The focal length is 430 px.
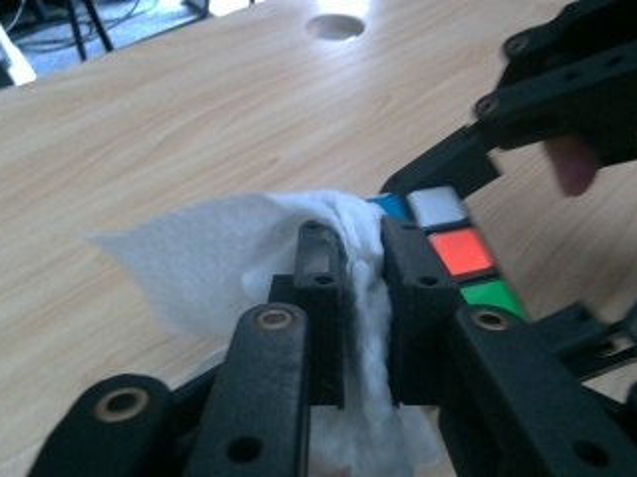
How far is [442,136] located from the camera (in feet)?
0.885

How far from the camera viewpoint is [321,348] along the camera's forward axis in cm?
7.6

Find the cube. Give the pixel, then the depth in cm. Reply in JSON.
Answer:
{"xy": [462, 251], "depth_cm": 12.6}

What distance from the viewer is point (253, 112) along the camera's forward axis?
0.287m

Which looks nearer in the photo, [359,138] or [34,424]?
[34,424]

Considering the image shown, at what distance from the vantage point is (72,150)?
0.265 m

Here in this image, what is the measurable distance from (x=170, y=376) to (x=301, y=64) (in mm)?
245

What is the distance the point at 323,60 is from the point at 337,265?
28.5 cm

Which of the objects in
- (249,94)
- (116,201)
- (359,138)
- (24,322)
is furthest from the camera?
(249,94)

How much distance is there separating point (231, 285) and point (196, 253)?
14 millimetres

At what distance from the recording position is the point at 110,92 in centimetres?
30.5

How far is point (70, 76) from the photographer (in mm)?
319

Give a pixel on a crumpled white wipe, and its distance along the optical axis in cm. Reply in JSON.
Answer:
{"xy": [194, 263], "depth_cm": 12.5}

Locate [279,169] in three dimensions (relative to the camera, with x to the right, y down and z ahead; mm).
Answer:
(-22, -40, 251)

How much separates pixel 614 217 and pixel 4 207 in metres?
0.327

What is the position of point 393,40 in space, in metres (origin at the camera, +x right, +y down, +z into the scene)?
(0.060, -0.159, 0.347)

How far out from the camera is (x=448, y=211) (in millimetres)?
135

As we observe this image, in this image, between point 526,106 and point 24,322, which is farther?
point 24,322

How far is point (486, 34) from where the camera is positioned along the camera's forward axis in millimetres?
353
